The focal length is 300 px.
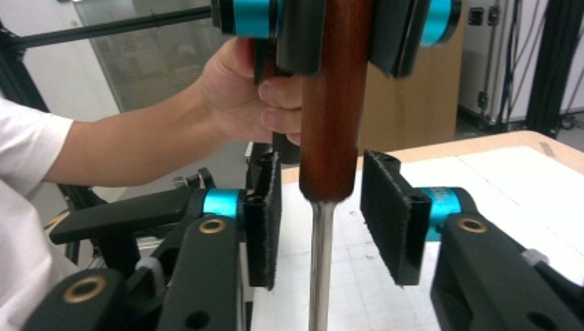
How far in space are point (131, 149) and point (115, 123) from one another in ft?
0.133

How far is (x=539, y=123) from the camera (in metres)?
1.238

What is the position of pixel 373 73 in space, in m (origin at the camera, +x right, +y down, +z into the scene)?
(0.483, -0.535, 1.754)

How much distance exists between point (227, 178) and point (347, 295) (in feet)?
6.100

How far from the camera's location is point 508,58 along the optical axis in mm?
1773

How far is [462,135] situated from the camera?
203.9 centimetres

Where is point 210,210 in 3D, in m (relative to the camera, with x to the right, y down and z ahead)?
(-0.022, 0.012, 0.082)

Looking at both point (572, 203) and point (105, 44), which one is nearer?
point (572, 203)

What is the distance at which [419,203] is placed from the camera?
0.239 ft

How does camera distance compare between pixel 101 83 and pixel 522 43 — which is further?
pixel 101 83

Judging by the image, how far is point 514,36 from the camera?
1.730 metres

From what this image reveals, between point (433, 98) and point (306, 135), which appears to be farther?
point (433, 98)

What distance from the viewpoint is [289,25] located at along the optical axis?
93 millimetres

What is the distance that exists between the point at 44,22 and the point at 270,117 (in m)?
2.786

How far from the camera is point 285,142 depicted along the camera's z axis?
7.45 inches

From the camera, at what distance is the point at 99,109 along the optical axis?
7.865 feet

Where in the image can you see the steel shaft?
(320, 262)
